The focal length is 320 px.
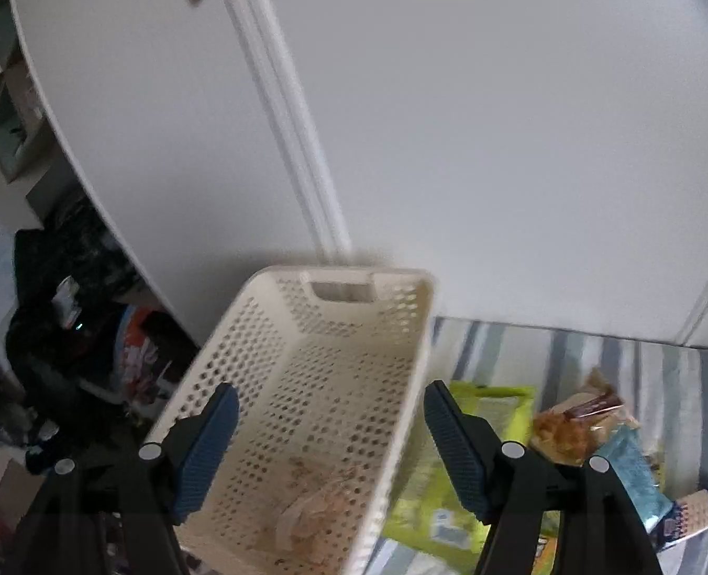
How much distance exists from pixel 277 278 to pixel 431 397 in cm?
23.9

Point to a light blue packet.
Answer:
(631, 470)

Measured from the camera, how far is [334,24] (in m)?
0.16

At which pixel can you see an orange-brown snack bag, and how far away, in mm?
(568, 428), 218 mm

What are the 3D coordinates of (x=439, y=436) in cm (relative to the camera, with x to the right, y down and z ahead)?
(2.8, 4.7, 9.3)

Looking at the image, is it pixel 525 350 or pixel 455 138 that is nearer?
pixel 455 138

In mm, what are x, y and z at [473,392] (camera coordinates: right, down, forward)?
(103, 88, 252)

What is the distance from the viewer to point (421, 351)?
21.4 centimetres

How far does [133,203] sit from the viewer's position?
0.37 meters

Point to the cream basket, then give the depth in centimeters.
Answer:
[327,376], 33.5 centimeters

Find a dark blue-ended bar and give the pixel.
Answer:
(694, 517)

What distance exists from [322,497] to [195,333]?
0.51 meters

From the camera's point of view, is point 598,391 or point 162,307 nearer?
point 598,391

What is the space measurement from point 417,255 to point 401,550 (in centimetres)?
25.8

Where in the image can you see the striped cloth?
(688, 376)

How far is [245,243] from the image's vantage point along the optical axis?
352mm

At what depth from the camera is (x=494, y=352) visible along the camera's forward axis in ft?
1.01

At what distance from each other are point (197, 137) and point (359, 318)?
0.24 meters

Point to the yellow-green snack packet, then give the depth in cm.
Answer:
(442, 486), 21.2 cm

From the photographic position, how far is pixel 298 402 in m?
0.32

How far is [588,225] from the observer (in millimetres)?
198

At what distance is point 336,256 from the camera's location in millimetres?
321

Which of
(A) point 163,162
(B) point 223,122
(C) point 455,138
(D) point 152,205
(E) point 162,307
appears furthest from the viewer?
(E) point 162,307
